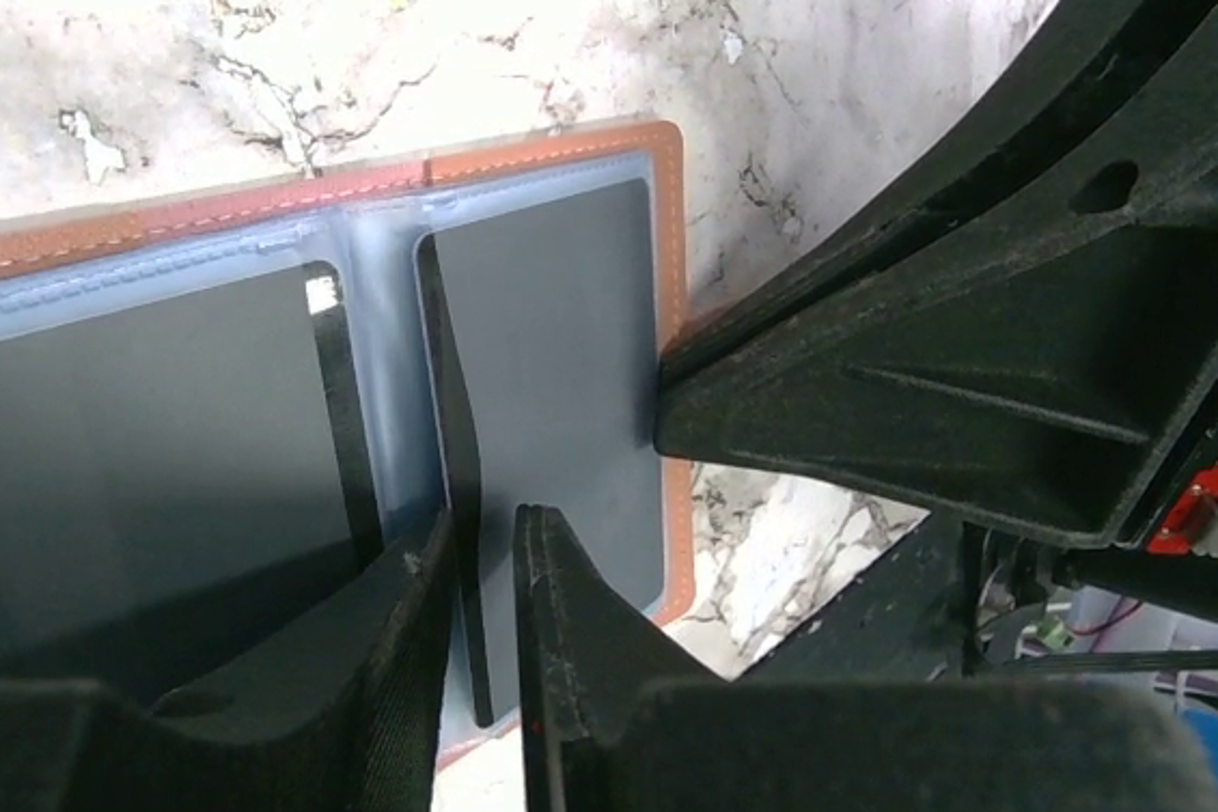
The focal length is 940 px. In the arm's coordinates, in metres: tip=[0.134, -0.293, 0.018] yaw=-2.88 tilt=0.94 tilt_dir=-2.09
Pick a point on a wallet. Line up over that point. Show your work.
Wallet: at (22, 451)
Where the gripper would land: (464, 515)
Offset right in the picture ≈ -0.063 m
Offset up in the picture ≈ 0.024 m
Picture right, in the arm's axes = (cos(yaw), sin(yaw)) = (cos(-2.88), sin(-2.88)) = (-0.966, -0.259)
Picture up, in the arm's axes = (-sin(yaw), cos(yaw)) = (0.259, -0.966)
Move = offset right · picture right + offset up · picture up = -0.063 · (-0.966, -0.259) + 0.024 · (0.259, -0.966) = (0.067, -0.007) m
Target = tip + move = (0.134, -0.293) + (0.067, -0.007) = (0.201, -0.300) m
Distance to move = √(0.067² + (-0.007)²) = 0.067 m
Lined up to begin with (within 0.02 m)? 0.067 ≥ 0.02, so no
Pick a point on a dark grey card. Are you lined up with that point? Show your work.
Dark grey card: at (123, 451)
Where the gripper would land: (464, 515)
Offset right in the picture ≈ -0.052 m
Offset up in the picture ≈ 0.022 m
Picture right, in the arm's axes = (cos(yaw), sin(yaw)) = (cos(-2.88), sin(-2.88)) = (-0.966, -0.259)
Picture up, in the arm's axes = (-sin(yaw), cos(yaw)) = (0.259, -0.966)
Move = offset right · picture right + offset up · picture up = -0.052 · (-0.966, -0.259) + 0.022 · (0.259, -0.966) = (0.056, -0.008) m
Target = tip + move = (0.134, -0.293) + (0.056, -0.008) = (0.190, -0.301) m
Distance to move = √(0.056² + (-0.008)²) = 0.057 m
Lined up (within 0.02 m)? 0.057 ≥ 0.02, so no
